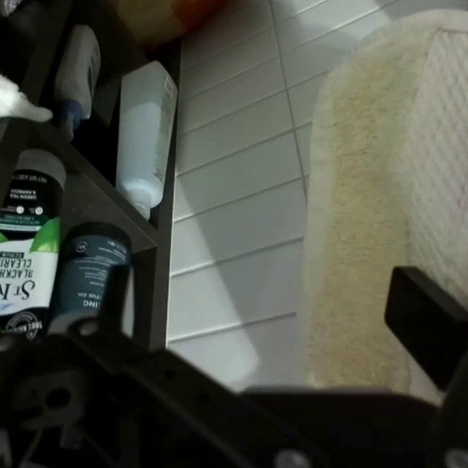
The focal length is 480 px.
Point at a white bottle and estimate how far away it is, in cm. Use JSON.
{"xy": [148, 130], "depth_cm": 53.6}
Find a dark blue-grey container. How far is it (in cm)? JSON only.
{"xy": [93, 270], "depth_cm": 42.5}
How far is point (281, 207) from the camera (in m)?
0.462
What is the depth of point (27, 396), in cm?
10.3
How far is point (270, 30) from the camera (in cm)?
64.9
